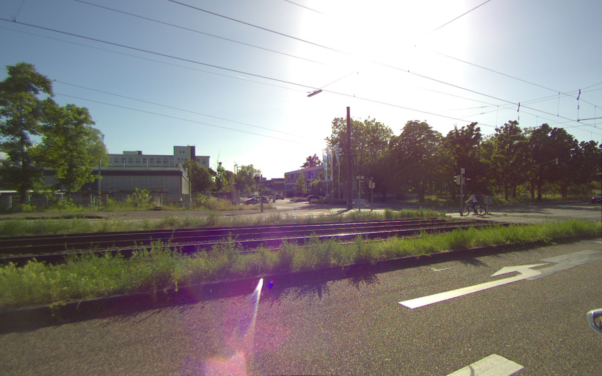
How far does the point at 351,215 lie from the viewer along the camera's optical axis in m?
16.3

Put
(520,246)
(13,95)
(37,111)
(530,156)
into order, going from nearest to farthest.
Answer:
(520,246), (13,95), (37,111), (530,156)

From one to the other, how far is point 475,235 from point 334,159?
2158 inches

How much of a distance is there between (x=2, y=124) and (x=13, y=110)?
1755mm

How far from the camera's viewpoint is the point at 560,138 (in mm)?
59395

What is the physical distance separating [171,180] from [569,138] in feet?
257

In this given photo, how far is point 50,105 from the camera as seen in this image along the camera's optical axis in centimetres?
2258

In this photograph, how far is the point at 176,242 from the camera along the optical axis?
8.48 m

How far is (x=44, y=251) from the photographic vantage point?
7060 mm

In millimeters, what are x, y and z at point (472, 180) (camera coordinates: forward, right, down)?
(54612, 30027, -1607)

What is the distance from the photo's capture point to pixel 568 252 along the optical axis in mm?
7957

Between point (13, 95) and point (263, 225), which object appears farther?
point (13, 95)

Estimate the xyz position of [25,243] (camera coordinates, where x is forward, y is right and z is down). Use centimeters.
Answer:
(829, -747, 139)

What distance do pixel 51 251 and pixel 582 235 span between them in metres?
16.2

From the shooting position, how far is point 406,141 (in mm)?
50657

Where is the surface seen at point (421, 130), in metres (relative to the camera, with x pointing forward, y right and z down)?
(50.91, 19.51, -9.45)

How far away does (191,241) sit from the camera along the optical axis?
28.3 feet

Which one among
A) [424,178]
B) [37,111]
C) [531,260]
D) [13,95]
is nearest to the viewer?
[531,260]

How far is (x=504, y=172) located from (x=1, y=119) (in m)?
64.5

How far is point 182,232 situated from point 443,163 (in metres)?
48.2

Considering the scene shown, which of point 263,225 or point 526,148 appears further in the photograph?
point 526,148

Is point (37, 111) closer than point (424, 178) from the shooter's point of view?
Yes

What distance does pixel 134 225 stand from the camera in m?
11.4
